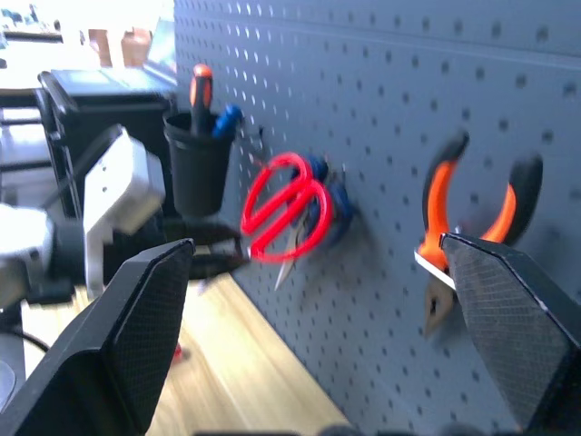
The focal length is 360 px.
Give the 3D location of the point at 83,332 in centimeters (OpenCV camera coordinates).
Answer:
(-3.6, 2.0, 6.3)

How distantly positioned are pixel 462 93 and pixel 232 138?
25.5cm

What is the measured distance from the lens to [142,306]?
0.072 meters

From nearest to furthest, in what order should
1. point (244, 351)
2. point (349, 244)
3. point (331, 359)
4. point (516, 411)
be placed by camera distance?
point (516, 411) → point (349, 244) → point (331, 359) → point (244, 351)

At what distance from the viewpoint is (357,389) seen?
36.7 centimetres

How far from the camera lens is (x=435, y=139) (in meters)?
0.234

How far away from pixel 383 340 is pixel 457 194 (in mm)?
155

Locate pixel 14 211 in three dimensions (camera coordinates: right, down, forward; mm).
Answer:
(-177, -4, 231)

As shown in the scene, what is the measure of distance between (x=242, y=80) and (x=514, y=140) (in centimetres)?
31.6

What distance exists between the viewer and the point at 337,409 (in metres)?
0.404

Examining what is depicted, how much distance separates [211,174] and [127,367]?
36.6 cm

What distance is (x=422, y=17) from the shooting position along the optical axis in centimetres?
22.5

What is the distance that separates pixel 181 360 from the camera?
447mm

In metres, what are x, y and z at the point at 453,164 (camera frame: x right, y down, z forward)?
(0.091, -0.029, 0.193)

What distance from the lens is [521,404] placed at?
71 mm

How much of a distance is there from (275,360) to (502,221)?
0.355 m

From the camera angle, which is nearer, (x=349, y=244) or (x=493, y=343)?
(x=493, y=343)

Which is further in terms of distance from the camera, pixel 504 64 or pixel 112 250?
pixel 112 250

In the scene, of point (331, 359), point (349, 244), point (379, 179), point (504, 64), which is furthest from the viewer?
point (331, 359)

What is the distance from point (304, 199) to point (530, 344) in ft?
0.701

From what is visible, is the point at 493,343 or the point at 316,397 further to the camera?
the point at 316,397

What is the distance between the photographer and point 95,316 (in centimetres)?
6.7

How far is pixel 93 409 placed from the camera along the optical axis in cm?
6.2
